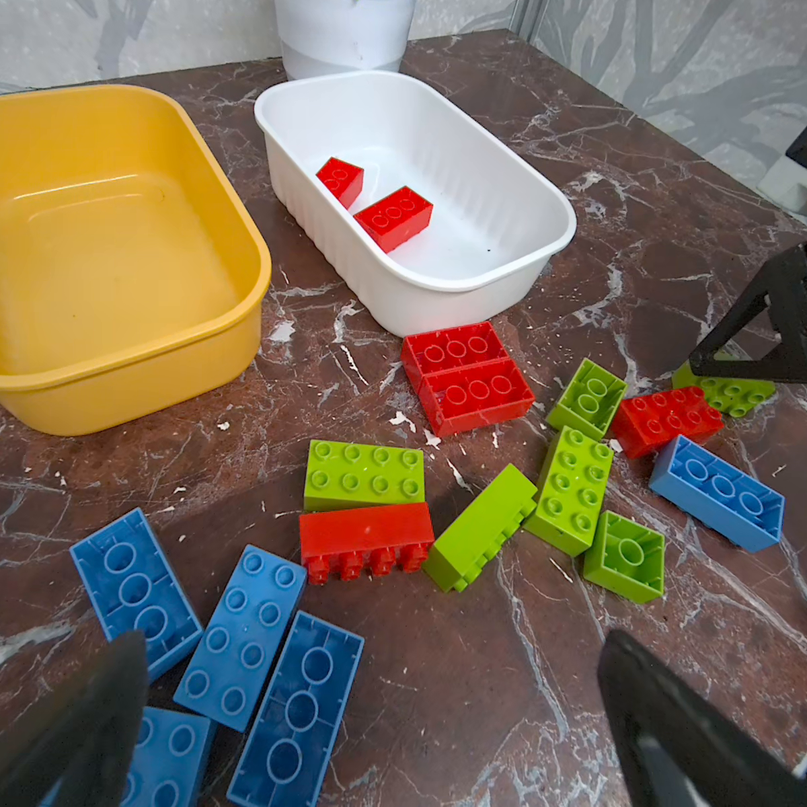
Putting the blue brick located at (282, 769) and the lego located at (712, 491) in a lunchbox without changing their sideways order in the image, on which side does the lego located at (712, 491) end up: right or left? right
For someone facing the lens head-on, which arm, right or left, would have to reach across their body to touch the lego located at (712, 491)? right
A laser rangefinder at the camera fires one pulse that strikes both the lego located at (712, 491) and the blue brick located at (282, 769). Does the reflection off the lego located at (712, 491) come back later? yes
